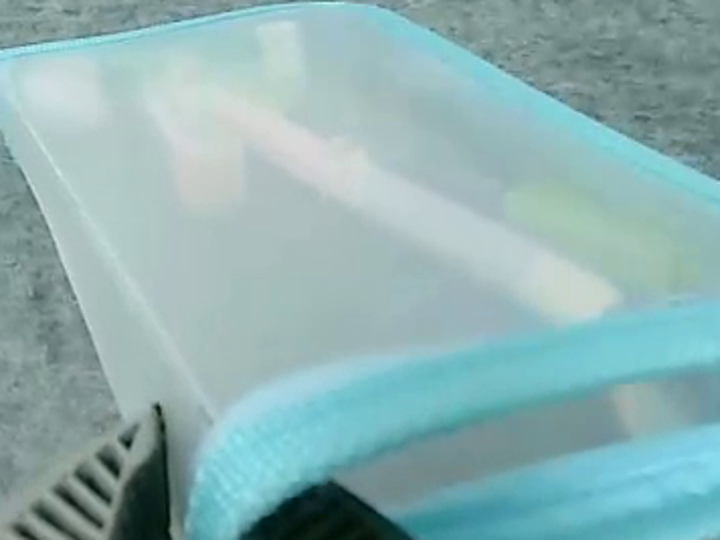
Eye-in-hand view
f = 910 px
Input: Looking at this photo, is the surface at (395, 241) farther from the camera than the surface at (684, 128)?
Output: no
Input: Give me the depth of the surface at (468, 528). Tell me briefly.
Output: Somewhere near 12.6 cm.
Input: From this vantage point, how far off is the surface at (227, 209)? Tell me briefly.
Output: About 21.0 cm from the camera.
